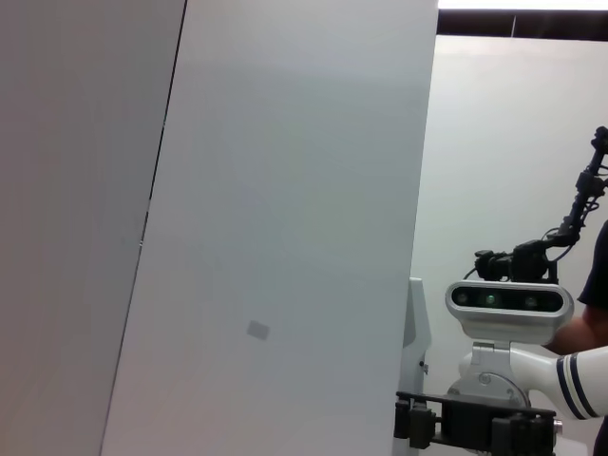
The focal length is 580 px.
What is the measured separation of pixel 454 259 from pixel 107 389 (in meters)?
1.94

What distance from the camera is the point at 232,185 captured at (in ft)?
2.98

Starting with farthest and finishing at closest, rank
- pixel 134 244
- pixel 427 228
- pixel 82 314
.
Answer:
pixel 427 228, pixel 134 244, pixel 82 314

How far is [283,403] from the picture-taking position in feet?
2.70

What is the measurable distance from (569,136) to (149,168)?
7.265ft

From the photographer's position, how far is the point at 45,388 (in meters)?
0.70

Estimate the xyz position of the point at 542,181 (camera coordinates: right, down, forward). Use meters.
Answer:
(1.071, -0.213, 2.550)

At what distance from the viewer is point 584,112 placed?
2593mm

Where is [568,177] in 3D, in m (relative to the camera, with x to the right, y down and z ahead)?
(1.175, -0.232, 2.535)

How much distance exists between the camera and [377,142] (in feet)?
2.89

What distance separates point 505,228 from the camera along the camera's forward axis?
2.52 m

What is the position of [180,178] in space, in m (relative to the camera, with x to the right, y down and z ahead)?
(-0.188, -0.084, 0.927)

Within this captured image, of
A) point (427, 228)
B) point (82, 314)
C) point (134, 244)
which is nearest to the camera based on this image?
point (82, 314)

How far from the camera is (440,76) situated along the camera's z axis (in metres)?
2.79

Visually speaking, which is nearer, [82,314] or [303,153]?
[82,314]

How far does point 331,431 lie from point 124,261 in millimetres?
387

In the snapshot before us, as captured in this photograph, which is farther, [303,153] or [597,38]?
[597,38]

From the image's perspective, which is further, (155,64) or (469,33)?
(469,33)

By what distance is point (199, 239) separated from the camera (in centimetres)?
89.8

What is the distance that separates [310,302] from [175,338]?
21.1 centimetres

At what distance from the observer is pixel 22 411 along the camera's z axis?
661 millimetres

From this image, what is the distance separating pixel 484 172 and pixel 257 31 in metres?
1.89

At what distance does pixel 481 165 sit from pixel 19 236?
230.4 cm
